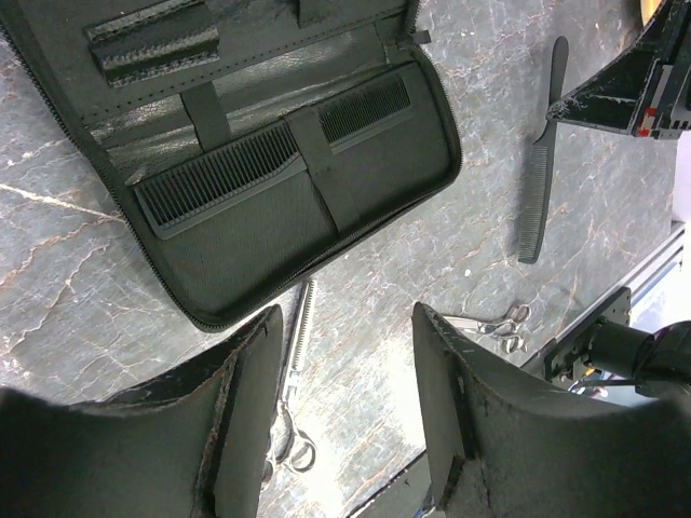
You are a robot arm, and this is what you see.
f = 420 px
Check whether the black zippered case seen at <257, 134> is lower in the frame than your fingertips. No
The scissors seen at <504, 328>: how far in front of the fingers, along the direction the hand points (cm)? 14.2 cm
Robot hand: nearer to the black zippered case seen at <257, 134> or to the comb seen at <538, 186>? The black zippered case
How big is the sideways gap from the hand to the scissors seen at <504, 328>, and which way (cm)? 15.9 cm to the right
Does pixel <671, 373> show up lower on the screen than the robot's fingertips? Yes
